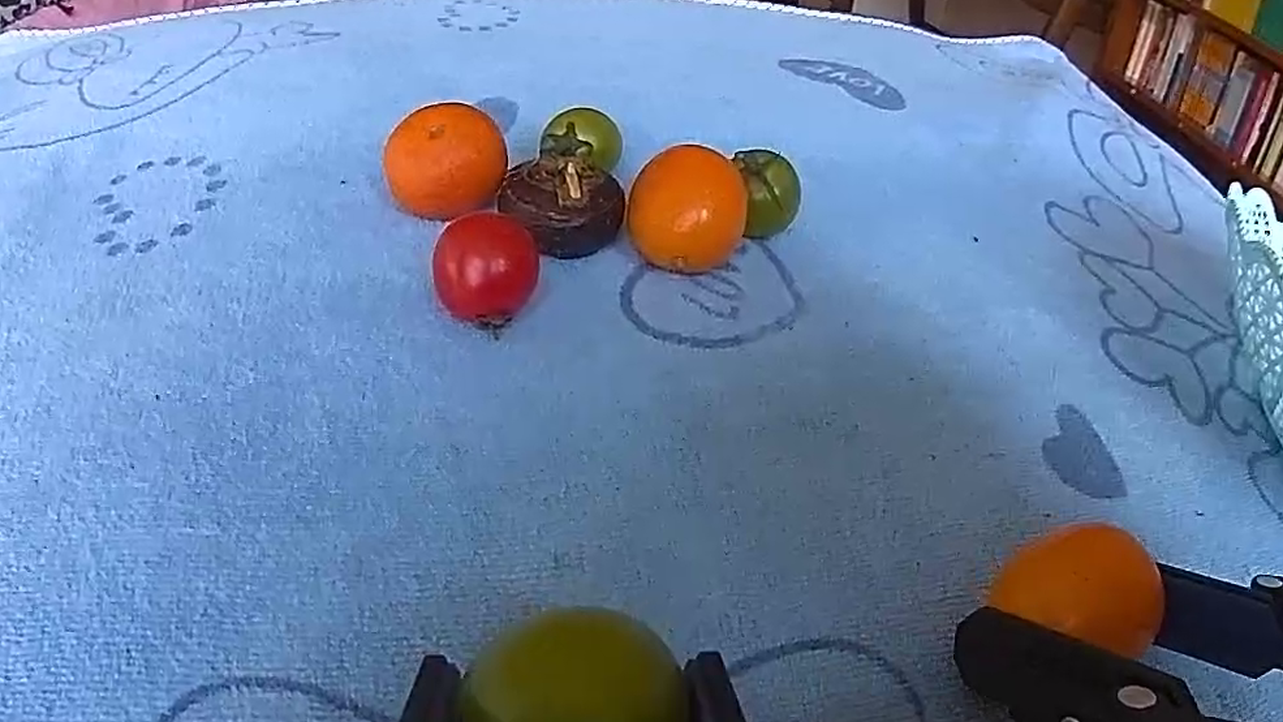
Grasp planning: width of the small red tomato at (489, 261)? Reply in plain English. The physical width of the small red tomato at (489, 261) comes out to 3 centimetres.
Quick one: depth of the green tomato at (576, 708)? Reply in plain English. Relative to the camera, the green tomato at (576, 708) sits at a depth of 11 centimetres.
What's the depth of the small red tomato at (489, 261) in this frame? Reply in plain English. The picture puts the small red tomato at (489, 261) at a depth of 20 centimetres.
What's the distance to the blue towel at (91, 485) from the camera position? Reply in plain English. The camera sees the blue towel at (91, 485) at a depth of 16 centimetres.
